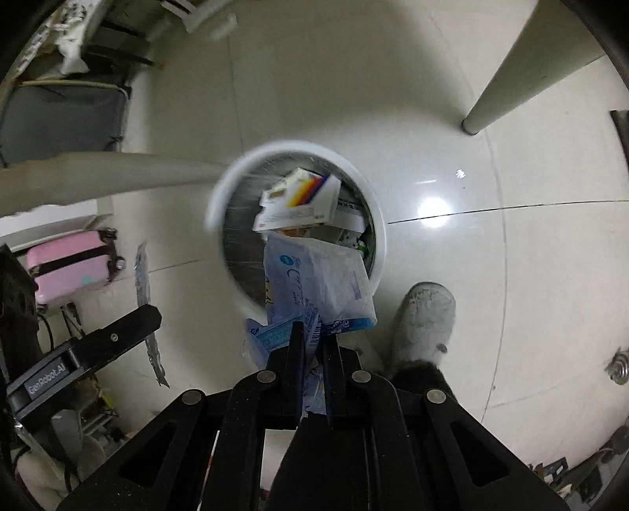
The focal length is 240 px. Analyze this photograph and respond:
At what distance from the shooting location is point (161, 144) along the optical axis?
2.171ft

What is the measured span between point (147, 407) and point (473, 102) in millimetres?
2275

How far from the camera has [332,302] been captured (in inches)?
4.39

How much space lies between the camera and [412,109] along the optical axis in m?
0.42

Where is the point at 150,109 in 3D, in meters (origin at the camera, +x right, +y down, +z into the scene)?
(-0.652, -0.638, 0.652)

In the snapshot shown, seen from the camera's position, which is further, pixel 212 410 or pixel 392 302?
pixel 392 302

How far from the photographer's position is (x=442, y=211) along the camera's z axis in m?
0.46

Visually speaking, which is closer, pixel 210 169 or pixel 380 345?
pixel 210 169

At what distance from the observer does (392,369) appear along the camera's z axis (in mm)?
508

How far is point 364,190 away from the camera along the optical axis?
252 millimetres

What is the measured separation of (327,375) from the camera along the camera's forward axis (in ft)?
0.26

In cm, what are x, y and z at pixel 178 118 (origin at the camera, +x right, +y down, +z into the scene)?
(-45.9, -50.7, 61.7)

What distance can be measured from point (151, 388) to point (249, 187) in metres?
1.44

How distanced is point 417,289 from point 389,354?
0.17 metres

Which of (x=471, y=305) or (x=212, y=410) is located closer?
(x=212, y=410)

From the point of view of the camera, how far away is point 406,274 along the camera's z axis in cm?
51.8

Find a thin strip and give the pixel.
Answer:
[144,299]

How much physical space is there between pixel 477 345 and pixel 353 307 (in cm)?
58.0
